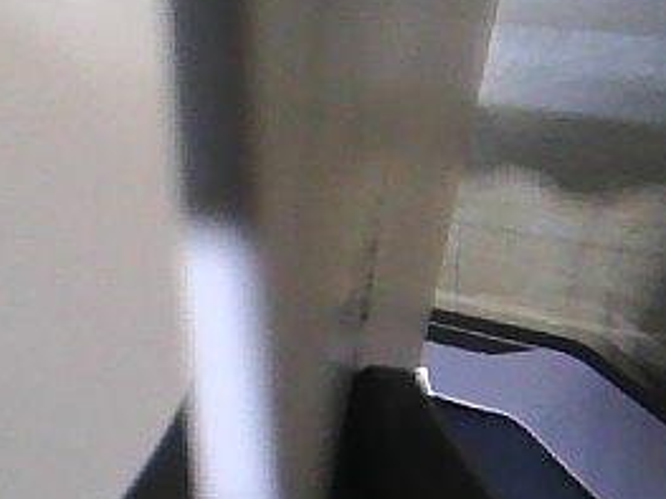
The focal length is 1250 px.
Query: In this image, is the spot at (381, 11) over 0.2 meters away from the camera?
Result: Nope
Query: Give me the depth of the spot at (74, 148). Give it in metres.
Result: Approximately 0.366 meters
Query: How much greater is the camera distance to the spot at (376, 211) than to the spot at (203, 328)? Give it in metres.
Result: Approximately 0.067 meters
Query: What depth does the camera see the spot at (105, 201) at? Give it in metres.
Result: Approximately 0.347 meters
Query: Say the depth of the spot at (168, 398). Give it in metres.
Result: Approximately 0.283 meters
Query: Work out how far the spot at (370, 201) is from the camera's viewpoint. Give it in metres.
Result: Approximately 0.141 meters
